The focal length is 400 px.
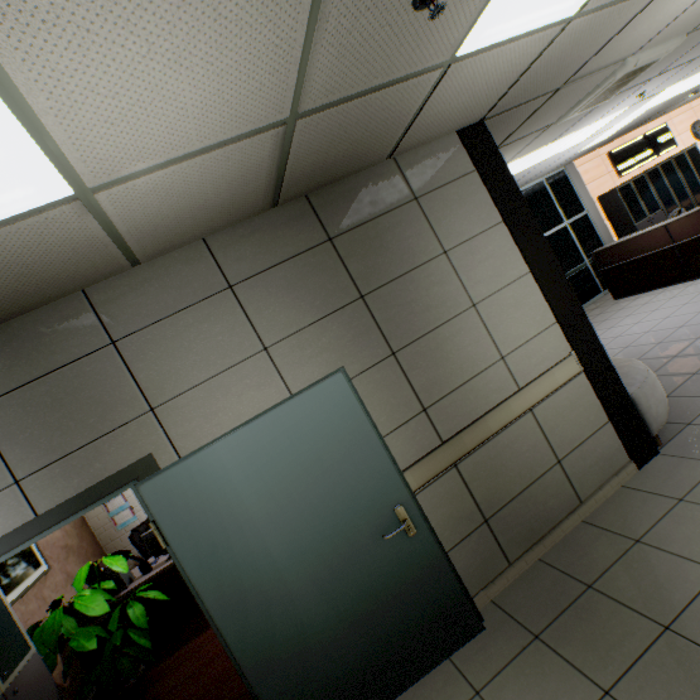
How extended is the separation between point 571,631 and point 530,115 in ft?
14.7

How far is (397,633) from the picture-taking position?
2.65 m

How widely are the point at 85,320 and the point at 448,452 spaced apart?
8.63ft

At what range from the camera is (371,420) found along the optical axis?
9.09 feet

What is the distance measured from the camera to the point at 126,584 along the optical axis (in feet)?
15.6

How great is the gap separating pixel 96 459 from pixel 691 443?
15.1 ft

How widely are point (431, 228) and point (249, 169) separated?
1.61 m

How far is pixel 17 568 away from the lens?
4552 mm

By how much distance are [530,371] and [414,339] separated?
3.48 ft

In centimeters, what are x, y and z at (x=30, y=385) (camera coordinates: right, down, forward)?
(-191, 21, 238)

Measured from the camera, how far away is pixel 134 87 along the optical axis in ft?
4.30

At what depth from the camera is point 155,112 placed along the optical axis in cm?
146

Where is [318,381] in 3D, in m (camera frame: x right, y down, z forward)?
(-0.22, 0.21, 2.72)

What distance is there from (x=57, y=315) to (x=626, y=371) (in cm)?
473

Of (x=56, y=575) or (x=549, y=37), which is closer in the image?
(x=549, y=37)

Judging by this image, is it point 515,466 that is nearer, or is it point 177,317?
point 177,317

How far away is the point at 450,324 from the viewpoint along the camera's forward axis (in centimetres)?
321

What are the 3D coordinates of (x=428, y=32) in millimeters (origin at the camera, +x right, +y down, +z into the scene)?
(360, -1473, 1881)

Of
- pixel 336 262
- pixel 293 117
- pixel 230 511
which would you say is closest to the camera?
pixel 293 117

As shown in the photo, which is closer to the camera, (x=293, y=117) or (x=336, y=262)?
(x=293, y=117)

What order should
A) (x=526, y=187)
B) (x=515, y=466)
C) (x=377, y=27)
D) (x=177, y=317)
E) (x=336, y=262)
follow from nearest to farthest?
1. (x=377, y=27)
2. (x=177, y=317)
3. (x=336, y=262)
4. (x=515, y=466)
5. (x=526, y=187)

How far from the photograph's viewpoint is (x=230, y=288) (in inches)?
109

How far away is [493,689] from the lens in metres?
2.39
